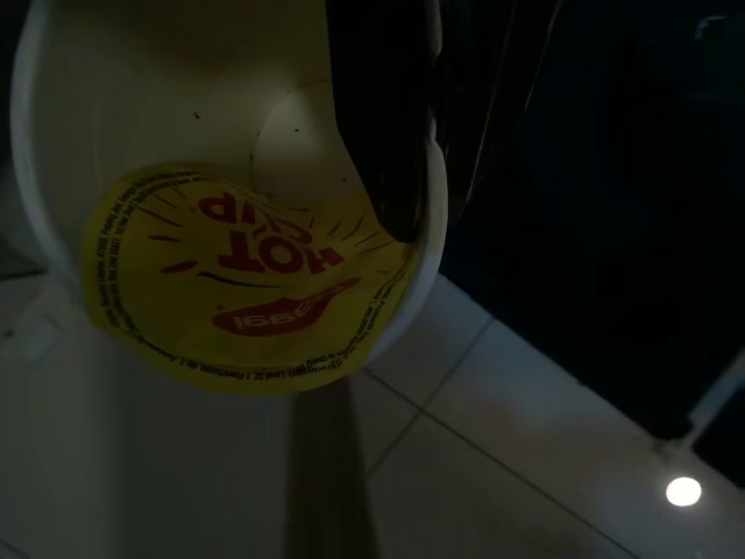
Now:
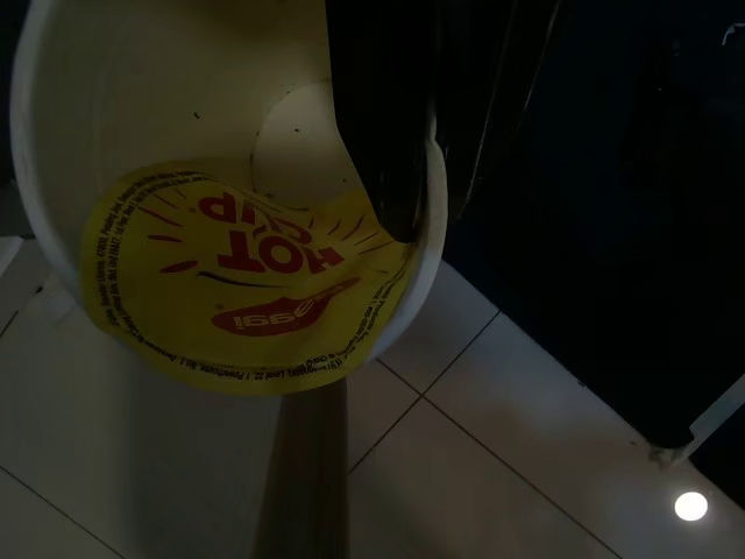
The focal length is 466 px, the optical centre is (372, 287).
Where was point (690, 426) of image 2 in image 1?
[689, 415]
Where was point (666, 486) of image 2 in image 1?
[667, 476]
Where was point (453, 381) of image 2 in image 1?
[452, 391]
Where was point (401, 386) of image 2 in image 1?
[399, 401]
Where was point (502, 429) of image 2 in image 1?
[505, 435]
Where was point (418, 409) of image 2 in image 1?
[418, 424]
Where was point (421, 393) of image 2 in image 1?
[421, 407]
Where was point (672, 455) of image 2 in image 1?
[674, 446]
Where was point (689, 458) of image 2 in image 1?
[692, 447]
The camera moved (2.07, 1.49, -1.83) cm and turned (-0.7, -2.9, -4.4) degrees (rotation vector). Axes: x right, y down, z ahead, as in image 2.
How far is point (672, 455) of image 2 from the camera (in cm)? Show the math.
Match in image 1: (674, 446)
Lens distortion: small
Without the rotation = (674, 446) rotated by (0.7, 2.9, 4.4) degrees = (694, 469)
Disparity in x = 694 − 672 = 22 px
Pixels from centre = 694 − 372 = 322 px
Depth = (focal length × move right − pixels from centre × move ahead) / disparity = (466 × 2.07 − 322 × (-1.83)) / 22 = (964.62 − (-589.26)) / 22 = 1553.88 / 22 = 70.6 cm
